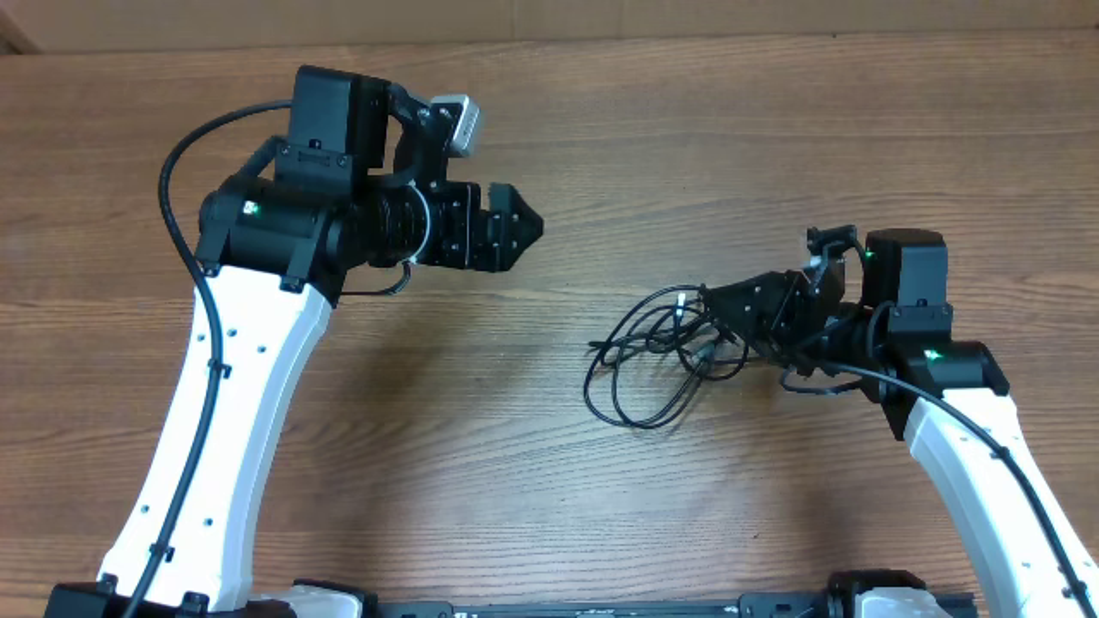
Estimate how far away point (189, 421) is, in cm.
40.9
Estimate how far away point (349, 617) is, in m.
0.66
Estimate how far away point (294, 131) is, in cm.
49.0
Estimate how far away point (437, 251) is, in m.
0.60
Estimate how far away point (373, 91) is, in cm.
50.8
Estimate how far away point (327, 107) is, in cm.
48.5
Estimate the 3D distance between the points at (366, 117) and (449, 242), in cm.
11.8
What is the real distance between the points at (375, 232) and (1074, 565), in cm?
47.1
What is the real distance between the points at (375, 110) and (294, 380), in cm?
18.3
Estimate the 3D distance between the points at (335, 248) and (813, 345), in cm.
43.0
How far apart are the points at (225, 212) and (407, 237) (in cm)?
14.5
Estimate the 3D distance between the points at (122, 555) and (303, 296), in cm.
15.6
